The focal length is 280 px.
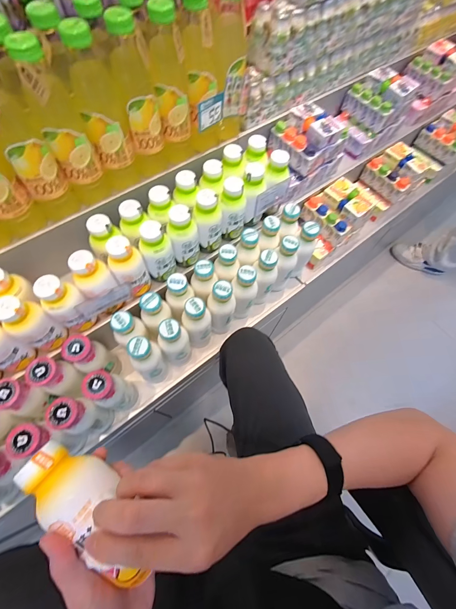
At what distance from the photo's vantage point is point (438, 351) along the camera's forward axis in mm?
1491

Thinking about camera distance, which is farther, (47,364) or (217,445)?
(217,445)

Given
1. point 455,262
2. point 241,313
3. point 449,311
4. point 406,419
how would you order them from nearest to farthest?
1. point 406,419
2. point 241,313
3. point 455,262
4. point 449,311

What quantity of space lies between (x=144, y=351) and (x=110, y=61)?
17.67 inches

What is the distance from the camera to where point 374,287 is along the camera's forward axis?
152.3 centimetres

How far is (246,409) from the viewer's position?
1.784 feet

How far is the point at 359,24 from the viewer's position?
665 millimetres

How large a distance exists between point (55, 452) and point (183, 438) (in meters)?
0.894

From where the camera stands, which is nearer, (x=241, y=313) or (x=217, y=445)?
(x=241, y=313)

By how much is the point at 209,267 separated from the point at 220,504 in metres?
0.415

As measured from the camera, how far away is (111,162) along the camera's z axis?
50.4cm

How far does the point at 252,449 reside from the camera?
0.524 m

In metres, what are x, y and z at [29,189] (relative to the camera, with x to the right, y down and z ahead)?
(-0.330, -0.191, 0.461)

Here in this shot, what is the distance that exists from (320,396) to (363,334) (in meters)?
0.415

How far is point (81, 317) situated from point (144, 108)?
0.375m

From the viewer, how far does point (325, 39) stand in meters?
0.632

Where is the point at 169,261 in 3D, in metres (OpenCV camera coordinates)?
(-0.116, -0.086, 0.553)

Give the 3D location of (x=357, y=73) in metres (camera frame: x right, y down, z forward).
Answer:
(0.368, -0.654, 0.784)

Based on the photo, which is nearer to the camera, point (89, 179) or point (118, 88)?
point (118, 88)

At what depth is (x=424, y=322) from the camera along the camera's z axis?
1561mm

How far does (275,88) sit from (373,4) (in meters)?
0.321

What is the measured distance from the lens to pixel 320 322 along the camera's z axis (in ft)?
4.654

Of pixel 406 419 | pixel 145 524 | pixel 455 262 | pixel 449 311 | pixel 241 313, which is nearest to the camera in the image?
pixel 145 524
